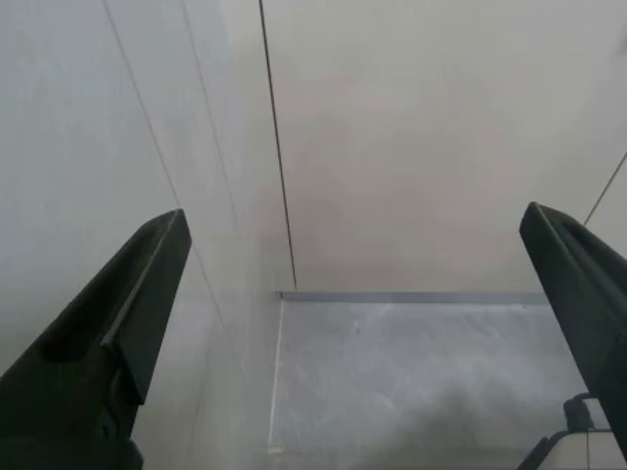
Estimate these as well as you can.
Between the point at (81, 84) and the point at (477, 317), what's the distance in millimetres?
=> Approximately 759 millimetres.
Based on this photo, what's the distance between the point at (116, 161) and the point at (167, 203) in millimetres?
=> Approximately 61 millimetres.
Please report the distance between the lens and the point at (533, 99). Answer in millimetres.
=> Approximately 452 millimetres.
Tell me the distance from the viewpoint to the point at (477, 317). Answer in millimetres.
=> Approximately 800 millimetres.
